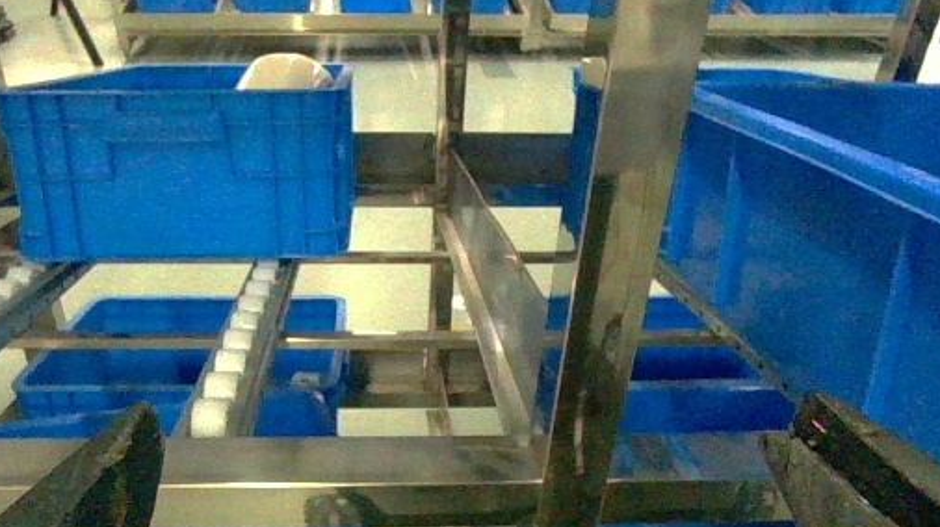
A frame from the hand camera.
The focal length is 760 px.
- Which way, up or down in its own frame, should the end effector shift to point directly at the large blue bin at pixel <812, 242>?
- down
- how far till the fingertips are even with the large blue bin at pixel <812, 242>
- 33.5 cm
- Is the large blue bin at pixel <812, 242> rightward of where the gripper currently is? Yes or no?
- yes
